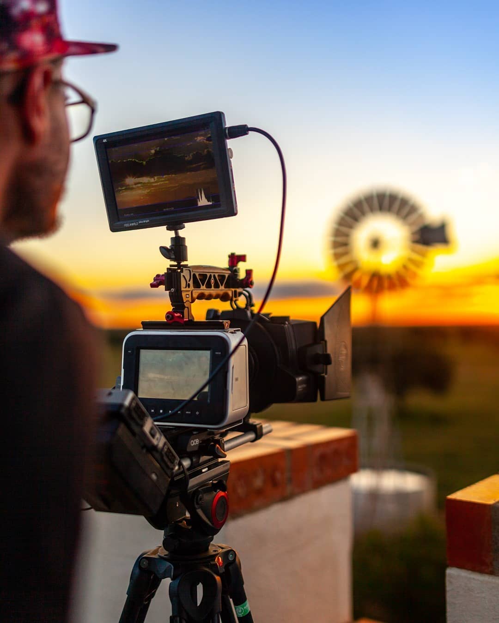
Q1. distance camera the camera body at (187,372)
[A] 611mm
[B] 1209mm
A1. B

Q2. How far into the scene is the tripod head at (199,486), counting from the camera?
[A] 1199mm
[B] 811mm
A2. A

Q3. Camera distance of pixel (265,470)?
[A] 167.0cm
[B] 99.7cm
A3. A

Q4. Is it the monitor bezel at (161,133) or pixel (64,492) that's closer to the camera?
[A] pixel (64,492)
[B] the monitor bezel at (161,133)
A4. A

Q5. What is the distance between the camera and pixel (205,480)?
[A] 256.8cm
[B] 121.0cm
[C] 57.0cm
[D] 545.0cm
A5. B

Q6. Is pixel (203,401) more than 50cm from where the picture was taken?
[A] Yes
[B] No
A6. A

